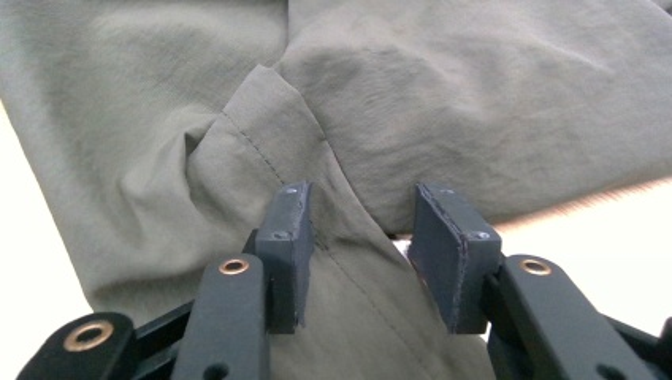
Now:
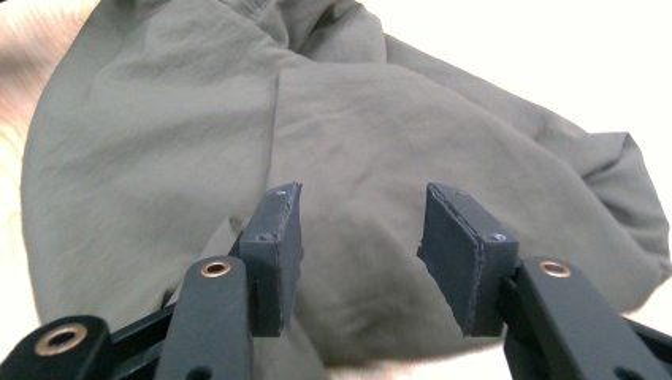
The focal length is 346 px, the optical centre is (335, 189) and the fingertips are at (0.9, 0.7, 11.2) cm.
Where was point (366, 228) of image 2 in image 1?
[387, 54]
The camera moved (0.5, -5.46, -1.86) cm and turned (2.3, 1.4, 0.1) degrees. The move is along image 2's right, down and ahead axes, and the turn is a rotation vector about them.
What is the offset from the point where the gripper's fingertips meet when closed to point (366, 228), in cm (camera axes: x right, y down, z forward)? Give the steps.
Match in image 1: (387, 54)
Lens distortion: small
Without the rotation = (387, 54) rotated by (-2.3, -1.4, -0.1) degrees = (377, 70)
Parallax in y = 70 - 228 = -158 px
Pixels from centre = 70 - 189 = -119 px
Depth = (focal length · move down - pixels from centre · move ahead) / parallax = (346 · (-5.46) - (-119) · (-1.86)) / (-158) = (-1889.16 - 221.34) / (-158) = -2110.5 / (-158) = 13.4 cm
Right of the camera = (x - centre x) · depth / focal length = (366 - 335) · 13.4 / 346 = 1.2 cm
Down from the camera = (y - centre y) · depth / focal length = (228 - 189) · 13.4 / 346 = 1.5 cm
Offset = (right, down, depth) - fingertips = (1.2, 1.5, 13.4) - (0.9, 0.7, 11.2) = (0.3, 0.8, 2.2) cm
Between the fingers? no
